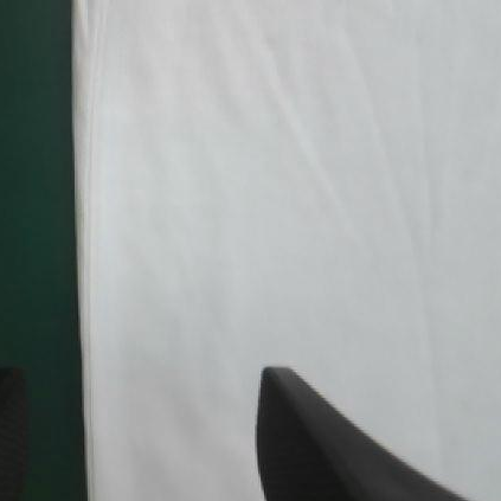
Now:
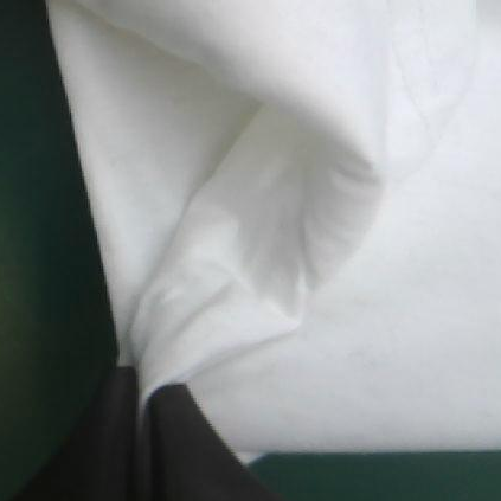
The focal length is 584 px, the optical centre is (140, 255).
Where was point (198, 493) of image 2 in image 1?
on the gripper
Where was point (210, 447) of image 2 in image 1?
on the gripper
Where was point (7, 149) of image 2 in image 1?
out of view
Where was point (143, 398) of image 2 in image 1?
on the gripper
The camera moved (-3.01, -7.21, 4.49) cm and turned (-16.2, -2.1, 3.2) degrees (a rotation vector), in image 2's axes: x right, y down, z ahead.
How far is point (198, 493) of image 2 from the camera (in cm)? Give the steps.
Same point in image 1: it moves with the camera, so can't triangulate
Depth by eye: about 7.3 cm
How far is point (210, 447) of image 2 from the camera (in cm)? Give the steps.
Same point in image 1: it moves with the camera, so can't triangulate
Depth by eye: about 8.6 cm
